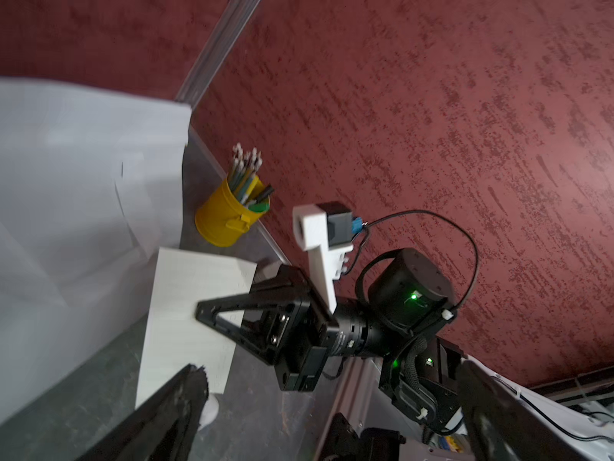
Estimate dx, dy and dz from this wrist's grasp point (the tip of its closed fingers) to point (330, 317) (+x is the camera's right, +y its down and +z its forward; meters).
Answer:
(0.013, 0.019, 0.124)

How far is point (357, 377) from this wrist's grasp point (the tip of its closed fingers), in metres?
0.59

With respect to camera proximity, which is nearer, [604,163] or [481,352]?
[604,163]

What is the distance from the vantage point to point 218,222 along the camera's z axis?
0.48 metres

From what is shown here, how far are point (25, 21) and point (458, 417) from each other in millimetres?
701

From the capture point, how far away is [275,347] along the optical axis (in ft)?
0.76

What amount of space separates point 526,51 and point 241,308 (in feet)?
1.85

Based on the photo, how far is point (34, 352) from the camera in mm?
233

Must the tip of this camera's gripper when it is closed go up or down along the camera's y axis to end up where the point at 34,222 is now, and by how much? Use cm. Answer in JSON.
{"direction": "up", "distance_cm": 5.6}

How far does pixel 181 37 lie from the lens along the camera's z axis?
55.2 cm

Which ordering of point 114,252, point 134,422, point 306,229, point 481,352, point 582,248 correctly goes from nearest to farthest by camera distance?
point 134,422 < point 306,229 < point 114,252 < point 582,248 < point 481,352

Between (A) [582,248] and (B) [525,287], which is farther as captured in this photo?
(B) [525,287]

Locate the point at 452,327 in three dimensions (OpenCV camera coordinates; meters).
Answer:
(0.346, 0.215, 0.587)

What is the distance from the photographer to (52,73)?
45.9cm

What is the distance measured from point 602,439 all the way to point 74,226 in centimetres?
55.2

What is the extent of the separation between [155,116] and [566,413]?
0.53m

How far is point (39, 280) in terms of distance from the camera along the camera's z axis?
20.4 centimetres

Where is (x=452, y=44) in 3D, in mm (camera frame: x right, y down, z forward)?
(258, -308, 434)

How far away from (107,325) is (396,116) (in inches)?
21.41

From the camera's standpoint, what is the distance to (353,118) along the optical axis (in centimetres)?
54.3

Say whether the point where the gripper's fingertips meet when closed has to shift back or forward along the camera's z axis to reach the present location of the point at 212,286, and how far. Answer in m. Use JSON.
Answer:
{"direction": "forward", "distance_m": 0.124}

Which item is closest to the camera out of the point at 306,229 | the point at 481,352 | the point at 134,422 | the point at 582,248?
the point at 134,422

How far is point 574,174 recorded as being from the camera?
41.1 centimetres

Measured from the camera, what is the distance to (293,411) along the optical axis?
45.8cm

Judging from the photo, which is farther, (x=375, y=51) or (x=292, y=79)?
(x=292, y=79)

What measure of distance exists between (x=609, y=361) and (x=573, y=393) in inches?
3.62

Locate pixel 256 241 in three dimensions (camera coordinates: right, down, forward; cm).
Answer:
(-11.3, 2.3, 61.0)
